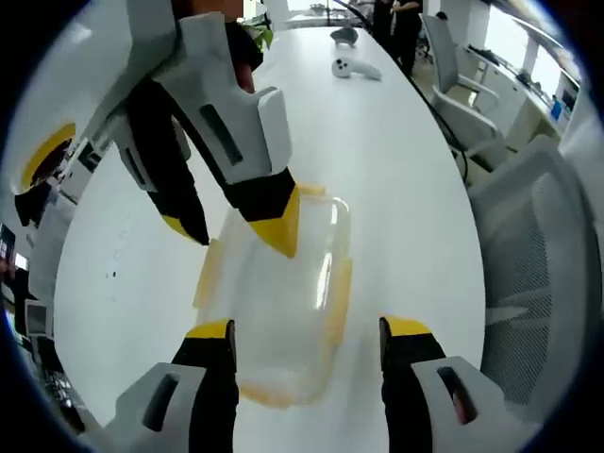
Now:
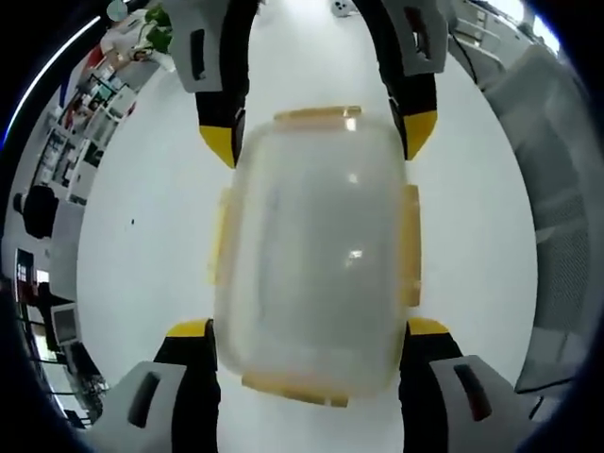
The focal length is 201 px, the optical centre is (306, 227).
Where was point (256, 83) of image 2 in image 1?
hidden
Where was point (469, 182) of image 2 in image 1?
[419, 308]
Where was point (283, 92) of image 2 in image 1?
hidden
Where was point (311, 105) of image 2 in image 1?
hidden
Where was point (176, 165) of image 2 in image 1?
[155, 236]
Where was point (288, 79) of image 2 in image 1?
hidden
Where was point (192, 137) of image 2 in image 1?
hidden
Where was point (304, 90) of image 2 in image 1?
hidden
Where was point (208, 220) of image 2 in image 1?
[181, 307]
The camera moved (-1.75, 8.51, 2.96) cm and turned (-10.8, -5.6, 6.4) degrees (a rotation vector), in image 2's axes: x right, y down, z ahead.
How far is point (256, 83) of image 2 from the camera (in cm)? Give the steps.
In image 1: hidden, so can't triangulate
Depth by eye ≈ 25.8 cm
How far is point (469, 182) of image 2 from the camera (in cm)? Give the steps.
In image 1: (419, 308)
Lens distortion: too large to triangulate
Depth by eye ≈ 15.1 cm
